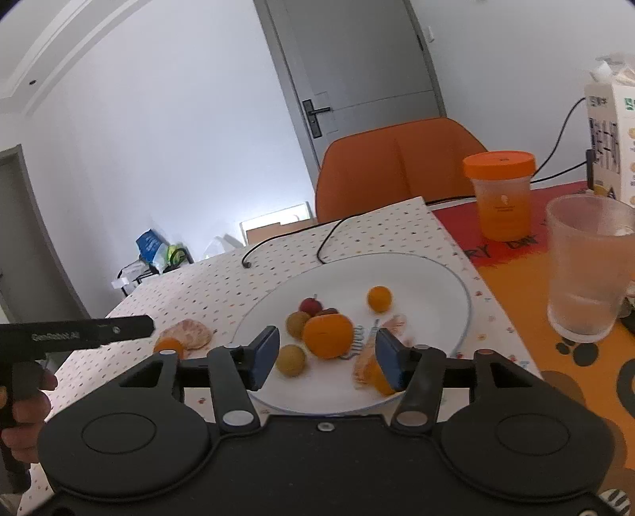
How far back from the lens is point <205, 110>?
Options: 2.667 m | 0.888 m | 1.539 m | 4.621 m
1.539 m

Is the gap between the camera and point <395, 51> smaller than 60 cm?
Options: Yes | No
No

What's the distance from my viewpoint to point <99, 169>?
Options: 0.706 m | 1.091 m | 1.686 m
1.686 m

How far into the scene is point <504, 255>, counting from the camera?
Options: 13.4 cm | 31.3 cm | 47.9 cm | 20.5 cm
31.3 cm

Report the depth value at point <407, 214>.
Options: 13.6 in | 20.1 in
20.1 in

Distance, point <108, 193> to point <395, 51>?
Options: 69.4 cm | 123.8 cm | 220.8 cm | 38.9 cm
220.8 cm

